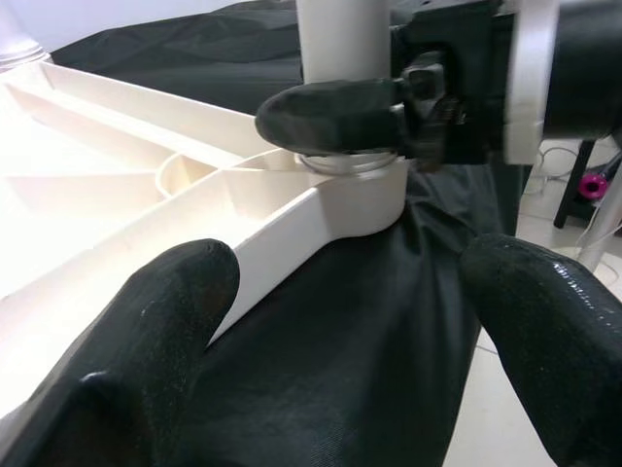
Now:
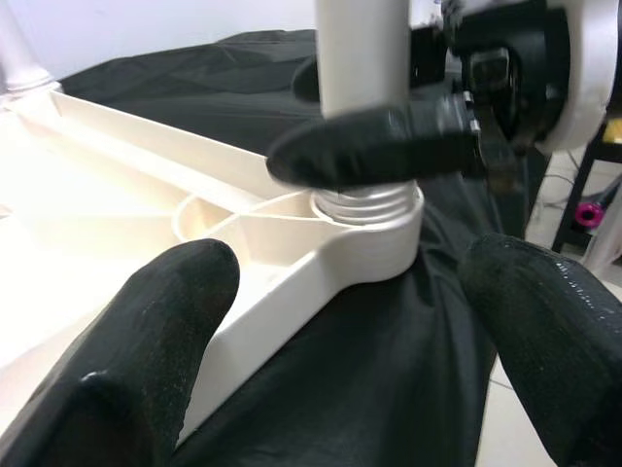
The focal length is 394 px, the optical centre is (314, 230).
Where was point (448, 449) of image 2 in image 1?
[431, 390]
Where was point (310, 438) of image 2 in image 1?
[291, 376]
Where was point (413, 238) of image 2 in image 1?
[400, 190]
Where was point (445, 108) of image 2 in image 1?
moved
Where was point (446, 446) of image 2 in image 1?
[429, 387]
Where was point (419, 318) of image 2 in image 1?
[406, 268]
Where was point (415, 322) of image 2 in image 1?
[401, 272]
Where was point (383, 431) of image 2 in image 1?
[364, 371]
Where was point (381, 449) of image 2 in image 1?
[361, 386]
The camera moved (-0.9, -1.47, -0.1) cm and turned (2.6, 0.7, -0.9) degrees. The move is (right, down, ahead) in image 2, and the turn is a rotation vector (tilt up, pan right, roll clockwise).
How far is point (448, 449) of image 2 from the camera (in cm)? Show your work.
Match in image 1: (431, 390)
Lens distortion: small
Without the rotation = (431, 390) rotated by (-2.6, -0.7, 0.9) degrees = (425, 412)
Parallax in y = 412 - 449 = -37 px
Pixels from centre = 412 - 230 = 182 px
Depth = (focal length * move down - pixels from centre * move ahead) / parallax = (394 * (-1.47) - 182 * (-0.1)) / (-37) = (-579.18 - (-18.2)) / (-37) = -560.98 / (-37) = 15.2 cm
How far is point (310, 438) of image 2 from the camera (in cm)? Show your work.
Match in image 1: (291, 376)
Lens distortion: small
Without the rotation = (291, 376) rotated by (-2.6, -0.7, 0.9) degrees = (283, 396)
Parallax in y = 396 - 438 = -42 px
Pixels from centre = 396 - 230 = 166 px
Depth = (focal length * move down - pixels from centre * move ahead) / parallax = (394 * (-1.47) - 166 * (-0.1)) / (-42) = (-579.18 - (-16.6)) / (-42) = -562.58 / (-42) = 13.4 cm
